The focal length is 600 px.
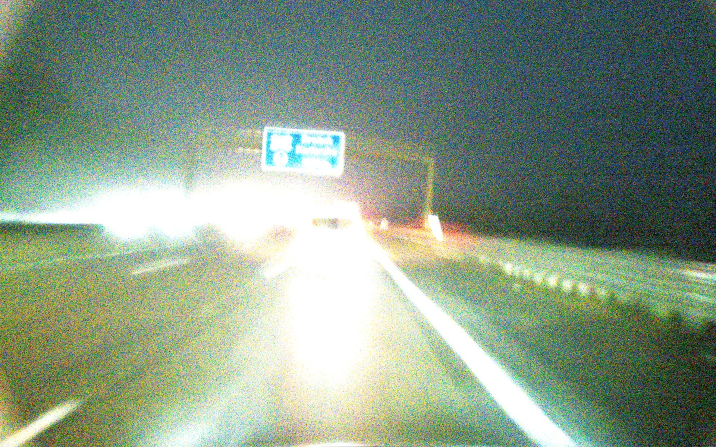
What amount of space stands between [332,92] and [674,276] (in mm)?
38188

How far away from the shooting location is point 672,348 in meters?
8.01

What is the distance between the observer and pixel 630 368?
671 cm

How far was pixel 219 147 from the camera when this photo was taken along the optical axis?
4591cm

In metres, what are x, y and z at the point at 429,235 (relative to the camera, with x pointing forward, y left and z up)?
(33.45, -3.64, -0.85)

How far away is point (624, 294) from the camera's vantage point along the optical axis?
11.9 meters

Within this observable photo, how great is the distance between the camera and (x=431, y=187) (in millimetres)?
46170

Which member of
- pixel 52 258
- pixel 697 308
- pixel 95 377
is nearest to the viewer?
pixel 95 377

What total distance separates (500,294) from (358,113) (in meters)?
34.1

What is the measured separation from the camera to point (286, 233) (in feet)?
47.1

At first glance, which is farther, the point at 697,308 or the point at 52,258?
the point at 52,258

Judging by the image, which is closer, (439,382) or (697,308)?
(439,382)

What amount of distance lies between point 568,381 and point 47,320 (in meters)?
7.39

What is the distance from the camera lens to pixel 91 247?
85.5ft

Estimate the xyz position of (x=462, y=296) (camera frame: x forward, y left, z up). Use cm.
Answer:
(1275, -209, -155)

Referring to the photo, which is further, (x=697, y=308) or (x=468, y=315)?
(x=468, y=315)

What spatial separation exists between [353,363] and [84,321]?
4.66 meters

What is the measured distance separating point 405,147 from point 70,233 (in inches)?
1078

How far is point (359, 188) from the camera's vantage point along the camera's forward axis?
152 ft

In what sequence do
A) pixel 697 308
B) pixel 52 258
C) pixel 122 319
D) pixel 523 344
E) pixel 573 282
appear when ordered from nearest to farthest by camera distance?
pixel 523 344, pixel 697 308, pixel 122 319, pixel 573 282, pixel 52 258

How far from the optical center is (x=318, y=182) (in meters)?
46.0

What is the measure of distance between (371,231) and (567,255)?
461 centimetres

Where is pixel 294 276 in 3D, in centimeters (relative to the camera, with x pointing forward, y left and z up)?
(1454, 167, -131)
